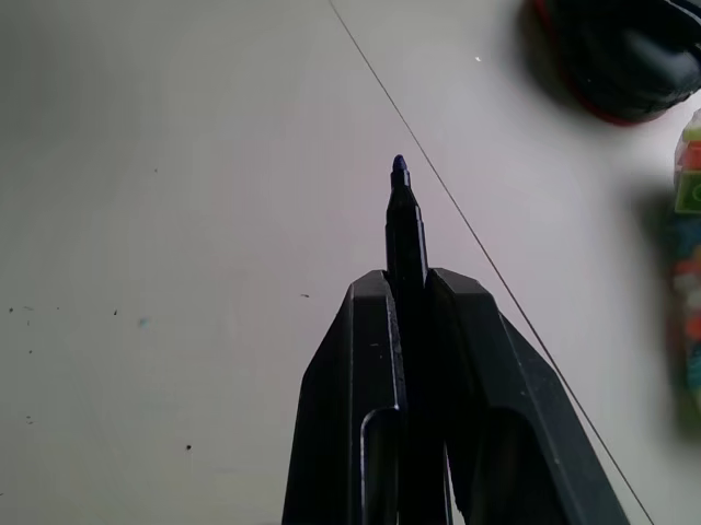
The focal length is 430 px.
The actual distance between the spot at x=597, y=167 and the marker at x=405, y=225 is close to 30.7 centimeters.
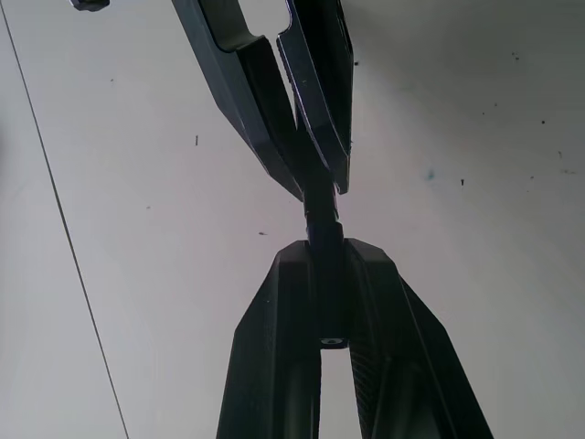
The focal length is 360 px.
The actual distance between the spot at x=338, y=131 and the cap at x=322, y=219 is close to 2.3 centimeters.
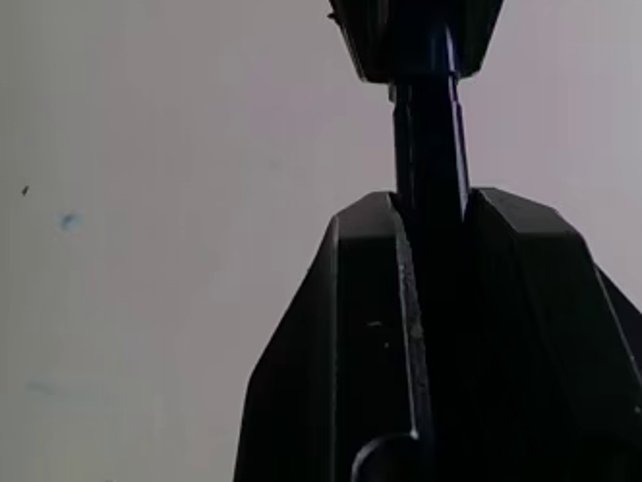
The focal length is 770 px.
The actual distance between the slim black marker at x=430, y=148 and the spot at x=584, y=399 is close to 4.3 centimeters.
